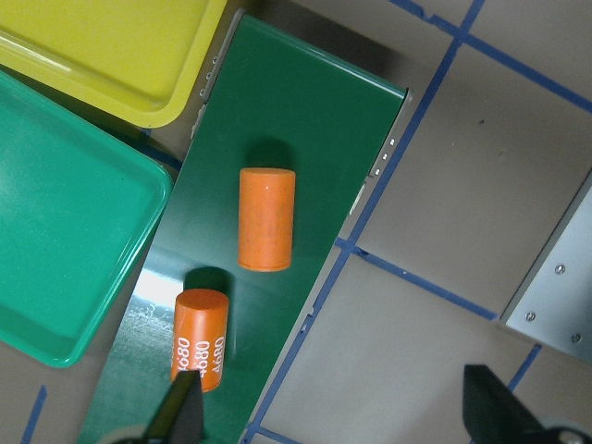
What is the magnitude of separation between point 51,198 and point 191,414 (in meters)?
0.389

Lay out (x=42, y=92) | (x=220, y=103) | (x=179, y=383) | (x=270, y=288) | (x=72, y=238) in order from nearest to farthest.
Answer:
(x=179, y=383) → (x=220, y=103) → (x=270, y=288) → (x=42, y=92) → (x=72, y=238)

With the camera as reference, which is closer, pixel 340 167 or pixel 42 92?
pixel 340 167

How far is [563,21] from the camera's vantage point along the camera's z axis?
415mm

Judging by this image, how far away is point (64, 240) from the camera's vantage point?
1.480ft

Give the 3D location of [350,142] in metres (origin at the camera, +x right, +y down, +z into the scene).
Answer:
(0.044, -0.067, 0.365)

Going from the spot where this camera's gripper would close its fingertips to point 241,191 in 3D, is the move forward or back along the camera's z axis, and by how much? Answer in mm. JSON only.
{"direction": "forward", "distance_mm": 201}

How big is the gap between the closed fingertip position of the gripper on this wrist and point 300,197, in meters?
0.230

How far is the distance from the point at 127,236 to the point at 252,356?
0.182 meters

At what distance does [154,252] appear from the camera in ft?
1.267

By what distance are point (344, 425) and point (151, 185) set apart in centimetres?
35.1

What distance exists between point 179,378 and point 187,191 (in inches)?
10.10

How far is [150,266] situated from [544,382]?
45.7cm

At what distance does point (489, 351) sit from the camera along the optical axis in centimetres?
48.8

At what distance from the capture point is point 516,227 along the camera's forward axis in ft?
1.501

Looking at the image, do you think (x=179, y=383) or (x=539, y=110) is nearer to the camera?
(x=179, y=383)

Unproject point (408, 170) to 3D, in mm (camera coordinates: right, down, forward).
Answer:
(114, -53, 443)

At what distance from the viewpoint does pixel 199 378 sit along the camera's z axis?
141 millimetres

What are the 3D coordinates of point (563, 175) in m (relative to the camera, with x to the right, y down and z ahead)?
(0.277, -0.049, 0.447)

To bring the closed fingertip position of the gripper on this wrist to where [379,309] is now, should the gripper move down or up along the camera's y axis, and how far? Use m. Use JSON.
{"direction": "down", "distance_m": 0.039}

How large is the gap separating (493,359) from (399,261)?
16.4cm

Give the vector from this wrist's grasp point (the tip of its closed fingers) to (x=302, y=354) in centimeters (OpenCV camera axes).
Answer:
(-0.6, 9.2, 32.5)

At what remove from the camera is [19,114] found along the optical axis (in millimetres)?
421

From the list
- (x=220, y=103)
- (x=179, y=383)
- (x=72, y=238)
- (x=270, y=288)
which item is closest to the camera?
(x=179, y=383)

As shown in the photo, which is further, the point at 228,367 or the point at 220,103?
the point at 228,367

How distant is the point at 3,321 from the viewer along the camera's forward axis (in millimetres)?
457

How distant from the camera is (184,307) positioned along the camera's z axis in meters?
0.365
